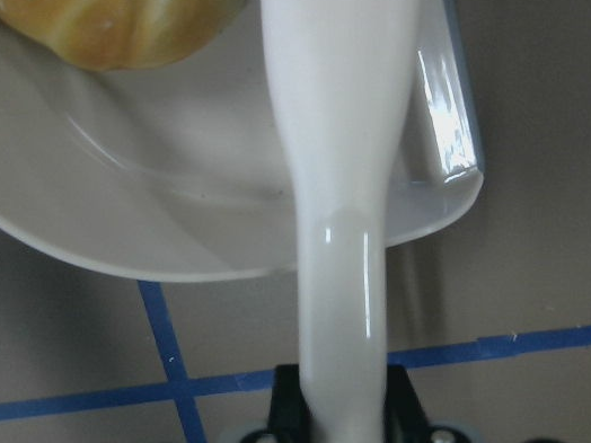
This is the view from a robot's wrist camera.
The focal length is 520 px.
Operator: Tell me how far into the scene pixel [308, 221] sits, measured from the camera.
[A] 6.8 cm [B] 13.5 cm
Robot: B
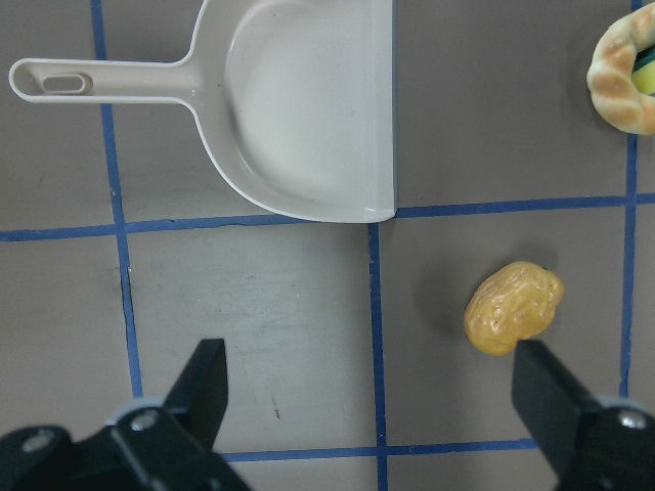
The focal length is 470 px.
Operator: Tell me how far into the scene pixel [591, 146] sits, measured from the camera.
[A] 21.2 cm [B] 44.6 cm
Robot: B
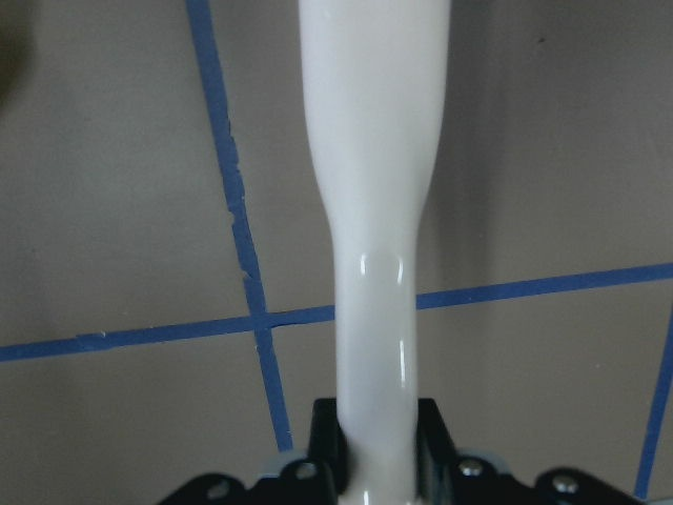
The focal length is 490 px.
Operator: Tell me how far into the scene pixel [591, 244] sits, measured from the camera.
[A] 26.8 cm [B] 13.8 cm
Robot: A
